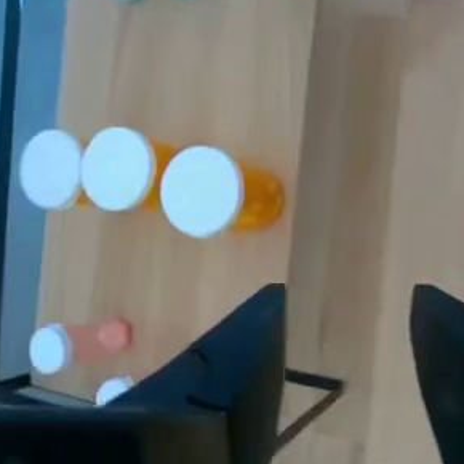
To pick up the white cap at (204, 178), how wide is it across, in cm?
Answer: It measures about 4.5 centimeters.
